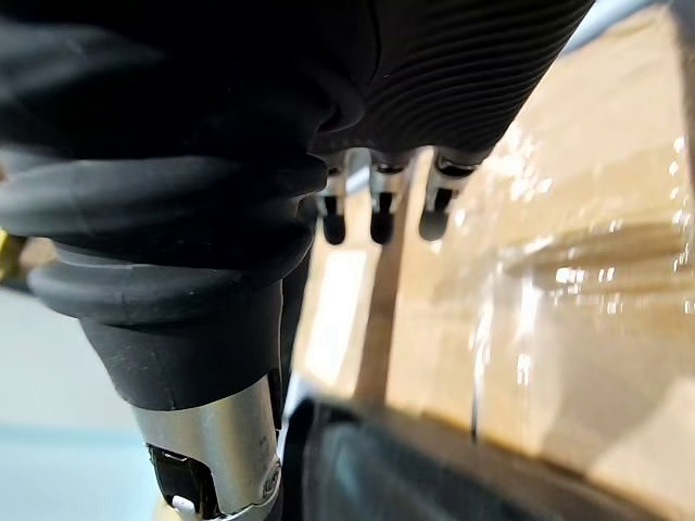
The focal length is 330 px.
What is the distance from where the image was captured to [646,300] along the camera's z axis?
12.9cm

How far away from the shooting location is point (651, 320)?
0.412ft

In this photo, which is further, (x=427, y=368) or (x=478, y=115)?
(x=427, y=368)

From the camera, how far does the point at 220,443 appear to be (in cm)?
7.3

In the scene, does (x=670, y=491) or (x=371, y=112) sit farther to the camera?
(x=670, y=491)

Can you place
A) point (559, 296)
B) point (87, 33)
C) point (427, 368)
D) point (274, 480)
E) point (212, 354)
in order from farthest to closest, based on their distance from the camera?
point (427, 368) > point (559, 296) > point (274, 480) > point (212, 354) > point (87, 33)

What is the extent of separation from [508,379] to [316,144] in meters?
0.151

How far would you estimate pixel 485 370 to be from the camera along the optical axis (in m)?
0.183

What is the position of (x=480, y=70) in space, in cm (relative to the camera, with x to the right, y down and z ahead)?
(2.7, -4.0, 6.3)

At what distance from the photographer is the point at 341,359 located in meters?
0.321

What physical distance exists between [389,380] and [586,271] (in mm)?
151

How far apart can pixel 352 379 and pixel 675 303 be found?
8.84 inches

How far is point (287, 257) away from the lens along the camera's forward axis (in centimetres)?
6.2

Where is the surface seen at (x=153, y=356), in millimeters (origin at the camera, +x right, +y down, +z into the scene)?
(-34, 15, 60)

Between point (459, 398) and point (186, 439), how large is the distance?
0.165m

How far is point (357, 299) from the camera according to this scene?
1.059ft

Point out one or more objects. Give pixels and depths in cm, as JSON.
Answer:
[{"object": "shiny tape", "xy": [565, 272], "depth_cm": 15.8}]

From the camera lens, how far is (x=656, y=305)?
126 mm
